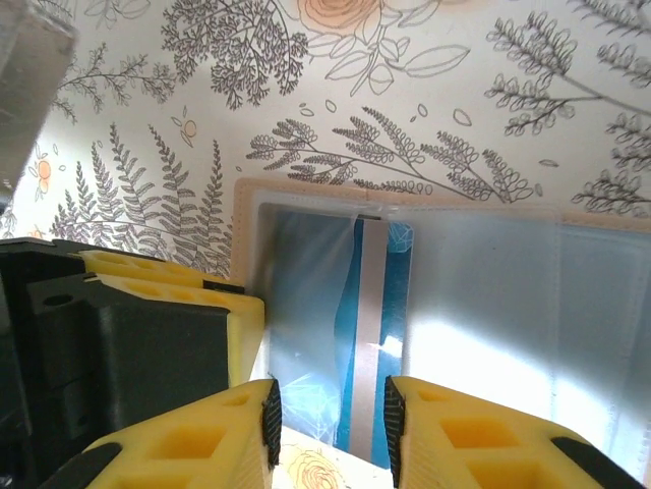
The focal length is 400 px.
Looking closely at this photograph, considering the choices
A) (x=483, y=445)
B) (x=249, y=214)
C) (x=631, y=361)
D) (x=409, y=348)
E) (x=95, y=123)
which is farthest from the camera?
(x=95, y=123)

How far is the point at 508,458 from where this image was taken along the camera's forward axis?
58 millimetres

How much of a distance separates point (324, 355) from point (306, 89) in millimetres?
104

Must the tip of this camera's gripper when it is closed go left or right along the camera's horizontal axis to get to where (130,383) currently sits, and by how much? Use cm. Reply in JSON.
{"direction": "left", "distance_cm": 5.1}

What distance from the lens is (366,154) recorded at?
5.60 inches

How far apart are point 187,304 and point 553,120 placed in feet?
0.39

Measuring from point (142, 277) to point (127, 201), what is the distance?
0.09 m

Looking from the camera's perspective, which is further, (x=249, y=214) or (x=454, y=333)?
(x=249, y=214)

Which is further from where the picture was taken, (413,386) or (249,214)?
(249,214)

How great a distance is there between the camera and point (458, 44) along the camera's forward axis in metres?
0.12

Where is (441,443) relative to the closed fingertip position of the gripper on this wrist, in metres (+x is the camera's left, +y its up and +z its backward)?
(-0.016, 0.005, 0.032)

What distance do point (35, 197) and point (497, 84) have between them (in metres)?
0.27

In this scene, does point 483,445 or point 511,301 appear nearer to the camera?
point 483,445

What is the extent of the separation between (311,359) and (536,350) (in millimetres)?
83

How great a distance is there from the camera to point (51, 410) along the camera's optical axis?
3.70 inches

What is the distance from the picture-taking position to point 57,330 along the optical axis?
0.298 ft

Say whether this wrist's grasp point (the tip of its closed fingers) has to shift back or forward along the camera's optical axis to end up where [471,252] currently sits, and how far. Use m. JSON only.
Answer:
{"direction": "forward", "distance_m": 0.036}

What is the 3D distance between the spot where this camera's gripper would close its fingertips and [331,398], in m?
0.07

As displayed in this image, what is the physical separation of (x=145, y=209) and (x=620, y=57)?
198mm

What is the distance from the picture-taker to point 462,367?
0.13m

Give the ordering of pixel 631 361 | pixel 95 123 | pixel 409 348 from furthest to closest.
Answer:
pixel 95 123, pixel 409 348, pixel 631 361

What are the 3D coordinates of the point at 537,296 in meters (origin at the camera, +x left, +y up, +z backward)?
(-0.064, -0.016, -0.121)

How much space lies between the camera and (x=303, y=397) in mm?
167

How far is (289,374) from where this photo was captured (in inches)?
6.65

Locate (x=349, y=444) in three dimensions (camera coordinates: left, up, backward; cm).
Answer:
(-0.8, -8.0, -15.8)

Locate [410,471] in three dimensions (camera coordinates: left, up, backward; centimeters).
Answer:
(-1.5, -4.1, -7.1)

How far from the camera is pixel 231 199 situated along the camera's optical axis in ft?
0.57
